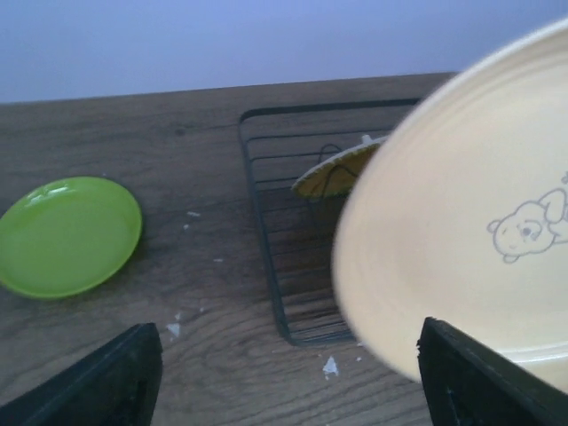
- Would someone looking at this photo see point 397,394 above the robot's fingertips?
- No.
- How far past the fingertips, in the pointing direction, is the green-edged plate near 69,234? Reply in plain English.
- Roughly 27.3 cm ahead of the tips.
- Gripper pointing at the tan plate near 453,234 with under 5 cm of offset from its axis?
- No
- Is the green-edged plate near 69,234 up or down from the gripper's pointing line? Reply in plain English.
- In the tool frame, pointing straight at the green-edged plate near 69,234 requires the gripper to move down.
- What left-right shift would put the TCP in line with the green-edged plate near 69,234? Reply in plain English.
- 24.8 cm to the left to line up with the green-edged plate near 69,234.
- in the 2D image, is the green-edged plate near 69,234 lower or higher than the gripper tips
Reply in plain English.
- The green-edged plate near 69,234 is higher in the 2D image.
